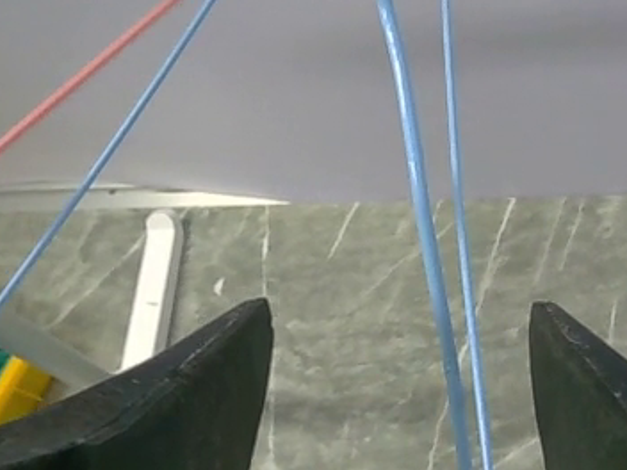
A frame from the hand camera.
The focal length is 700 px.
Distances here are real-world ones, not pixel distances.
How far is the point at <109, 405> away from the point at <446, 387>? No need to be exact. It comes to 0.51 meters.
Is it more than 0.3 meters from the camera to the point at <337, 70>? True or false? True.
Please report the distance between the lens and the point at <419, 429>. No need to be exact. I'd say 0.56 meters.
